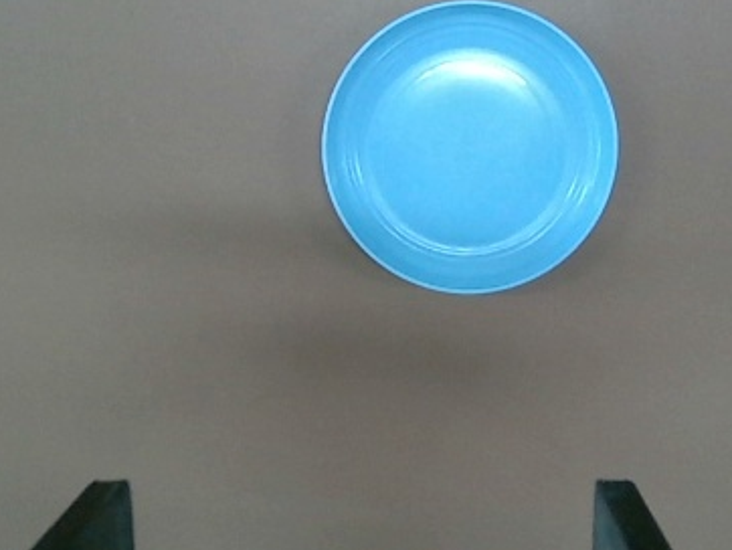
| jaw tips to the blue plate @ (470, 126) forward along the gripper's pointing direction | 381 mm. |
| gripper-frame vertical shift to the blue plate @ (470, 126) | Up by 80 mm. |
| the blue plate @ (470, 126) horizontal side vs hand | Right. |
